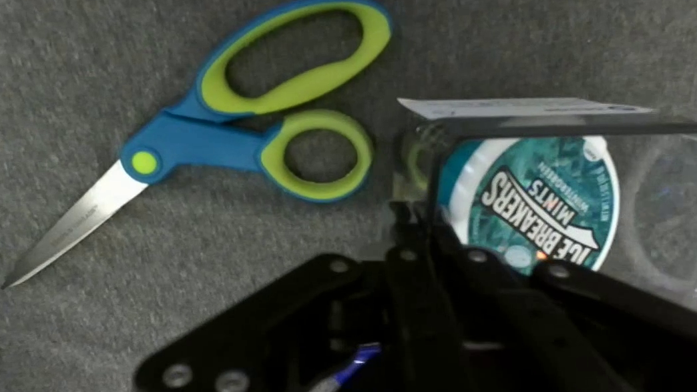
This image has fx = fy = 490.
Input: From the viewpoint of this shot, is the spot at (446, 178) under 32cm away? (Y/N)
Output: Y.
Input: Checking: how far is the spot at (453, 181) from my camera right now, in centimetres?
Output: 17.2cm.
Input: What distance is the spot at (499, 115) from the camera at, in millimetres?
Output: 182mm.
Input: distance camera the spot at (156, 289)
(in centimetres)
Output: 23.7cm.
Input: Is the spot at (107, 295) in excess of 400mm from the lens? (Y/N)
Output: N.
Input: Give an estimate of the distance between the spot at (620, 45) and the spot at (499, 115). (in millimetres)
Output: 78mm.
